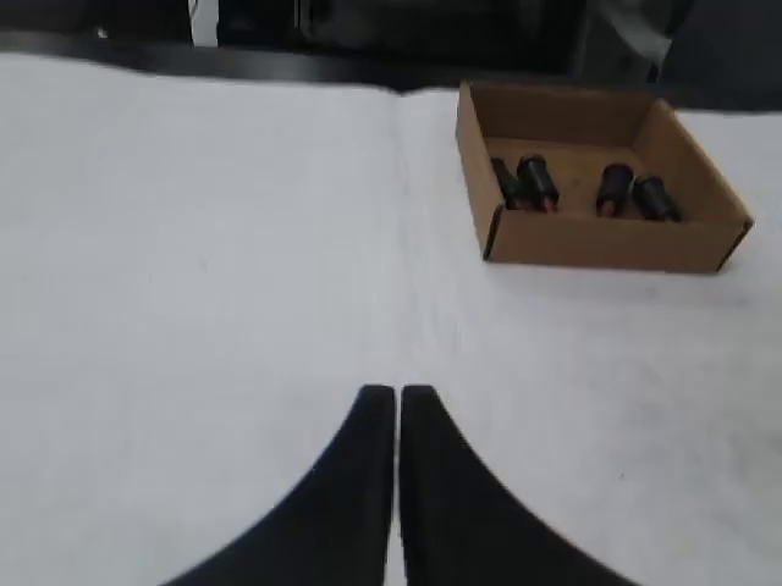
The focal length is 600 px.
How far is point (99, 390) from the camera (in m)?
0.265
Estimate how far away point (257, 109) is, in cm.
46.6
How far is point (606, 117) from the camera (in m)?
0.471
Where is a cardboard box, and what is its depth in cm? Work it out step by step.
Pixel: (605, 244)
Edge pixels: (463, 170), (729, 186)
Apparent size = sqrt((729 - 463)^2 + (186 - 170)^2) = 266 px
Real size: about 16.4 cm
Distance = focal length * real size / apparent size = 600 * 16.4 / 266 = 37.0 cm
